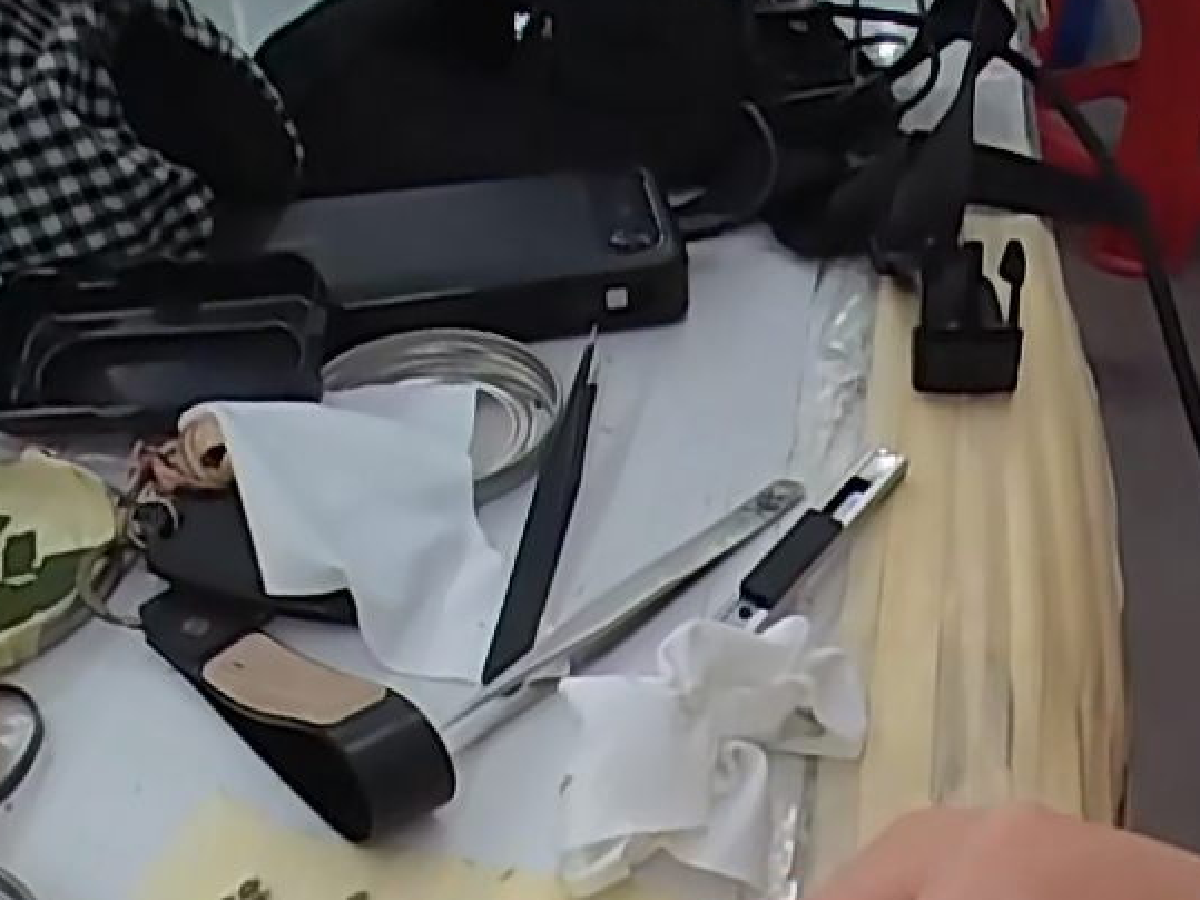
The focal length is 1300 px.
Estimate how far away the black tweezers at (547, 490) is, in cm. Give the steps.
Opposite edges: (593, 333), (501, 673)
Physical span parallel to the image plane ≈ 9.5 cm
Apparent span = √((593 − 501)² + (673 − 333)²) = 352 px
Depth = focal length × physical span / apparent span = 1300 × 9.5 / 352 = 35.1 cm
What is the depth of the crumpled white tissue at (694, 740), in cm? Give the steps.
Opposite edges: (571, 748), (862, 748)
Physical span parallel to the image plane ≈ 6.1 cm
Apparent span = 862 − 571 = 291 px
Depth = focal length × physical span / apparent span = 1300 × 6.1 / 291 = 27.3 cm
